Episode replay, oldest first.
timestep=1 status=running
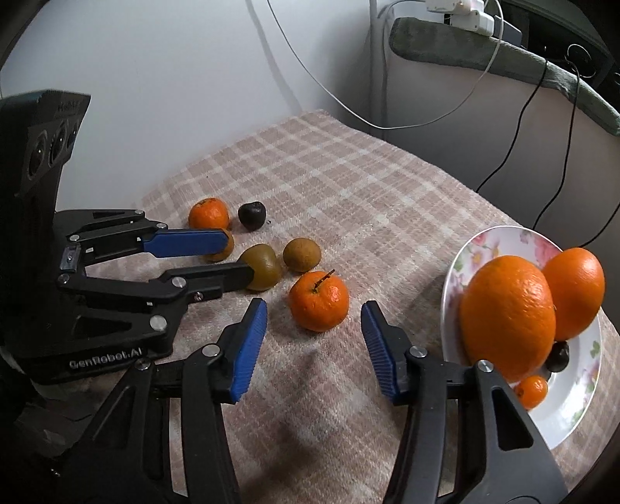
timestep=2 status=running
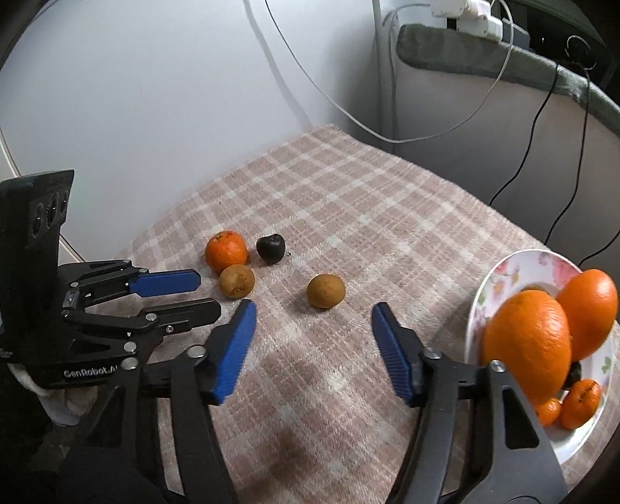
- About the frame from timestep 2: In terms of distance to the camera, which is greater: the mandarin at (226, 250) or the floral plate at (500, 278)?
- The mandarin
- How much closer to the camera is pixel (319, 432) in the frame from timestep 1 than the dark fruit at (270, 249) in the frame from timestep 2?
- 9.6 cm
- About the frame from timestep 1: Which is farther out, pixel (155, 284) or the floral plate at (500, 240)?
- The floral plate at (500, 240)
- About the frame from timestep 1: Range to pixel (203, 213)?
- 19.0 cm
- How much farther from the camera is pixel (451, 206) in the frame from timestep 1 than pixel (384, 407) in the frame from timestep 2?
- 9.2 cm
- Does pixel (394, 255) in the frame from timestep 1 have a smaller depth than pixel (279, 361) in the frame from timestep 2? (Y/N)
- N
